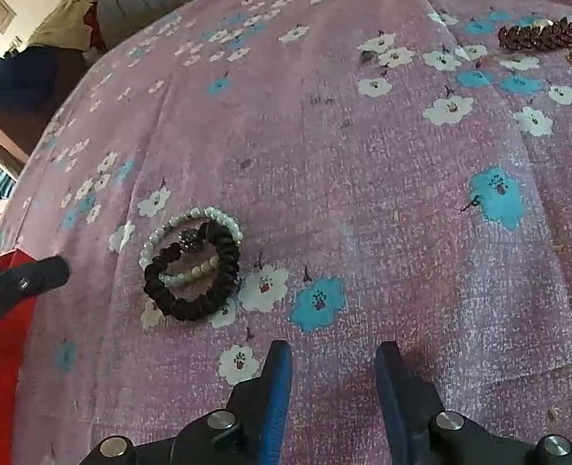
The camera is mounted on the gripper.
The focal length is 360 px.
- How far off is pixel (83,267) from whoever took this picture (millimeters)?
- 245 mm
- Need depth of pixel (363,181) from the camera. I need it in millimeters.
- 165 mm
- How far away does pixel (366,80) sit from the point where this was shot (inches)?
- 8.0 in
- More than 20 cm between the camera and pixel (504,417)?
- no
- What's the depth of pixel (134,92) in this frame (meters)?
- 0.385 m
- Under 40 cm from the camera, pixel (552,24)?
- yes
